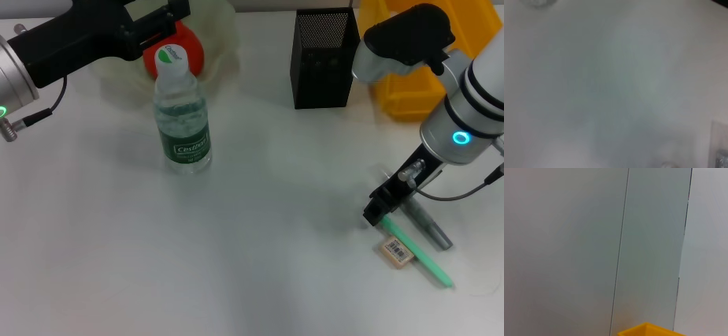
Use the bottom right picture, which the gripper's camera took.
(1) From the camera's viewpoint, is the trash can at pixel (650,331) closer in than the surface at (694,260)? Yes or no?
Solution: yes
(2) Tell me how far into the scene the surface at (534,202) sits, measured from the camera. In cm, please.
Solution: 34.2 cm
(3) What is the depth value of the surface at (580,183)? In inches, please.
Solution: 16.3 in
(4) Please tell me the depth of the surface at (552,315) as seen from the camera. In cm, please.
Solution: 39.4 cm
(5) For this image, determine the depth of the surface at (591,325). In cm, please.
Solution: 48.1 cm
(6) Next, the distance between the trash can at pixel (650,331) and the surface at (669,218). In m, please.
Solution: 0.383 m
